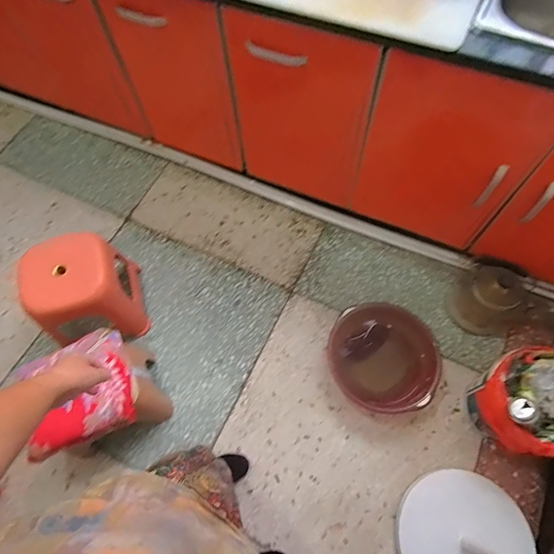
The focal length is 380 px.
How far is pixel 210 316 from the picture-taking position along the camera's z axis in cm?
139.7

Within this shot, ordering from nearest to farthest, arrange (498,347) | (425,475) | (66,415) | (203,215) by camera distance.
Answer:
(66,415), (425,475), (498,347), (203,215)

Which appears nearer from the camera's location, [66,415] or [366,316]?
[66,415]

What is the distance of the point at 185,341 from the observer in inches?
53.39

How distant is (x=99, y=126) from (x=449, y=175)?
1546 mm

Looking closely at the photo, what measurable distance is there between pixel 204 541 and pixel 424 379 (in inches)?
39.70

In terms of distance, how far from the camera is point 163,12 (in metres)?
1.089

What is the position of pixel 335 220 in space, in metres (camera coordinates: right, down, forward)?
(0.238, -0.227, 1.555)

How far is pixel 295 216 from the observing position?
5.189 ft

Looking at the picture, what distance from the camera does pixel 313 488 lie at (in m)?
1.142

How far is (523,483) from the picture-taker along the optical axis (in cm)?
112.2

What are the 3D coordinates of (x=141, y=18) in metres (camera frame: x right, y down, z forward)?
(-0.403, -0.769, 1.162)

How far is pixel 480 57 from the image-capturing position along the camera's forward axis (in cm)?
79.5

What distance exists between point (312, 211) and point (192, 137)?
59.9cm

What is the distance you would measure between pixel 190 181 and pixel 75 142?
1.987 feet

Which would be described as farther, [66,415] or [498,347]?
[498,347]

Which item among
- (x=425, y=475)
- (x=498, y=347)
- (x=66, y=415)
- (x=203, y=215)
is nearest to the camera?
(x=66, y=415)

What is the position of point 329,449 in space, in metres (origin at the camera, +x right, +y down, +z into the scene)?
(0.167, 0.547, 1.185)

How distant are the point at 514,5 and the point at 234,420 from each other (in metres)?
1.397

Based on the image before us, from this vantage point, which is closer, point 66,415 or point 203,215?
point 66,415

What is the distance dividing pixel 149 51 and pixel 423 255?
1206 mm

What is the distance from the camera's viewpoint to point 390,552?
41.51 inches

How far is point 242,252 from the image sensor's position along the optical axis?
59.69 inches
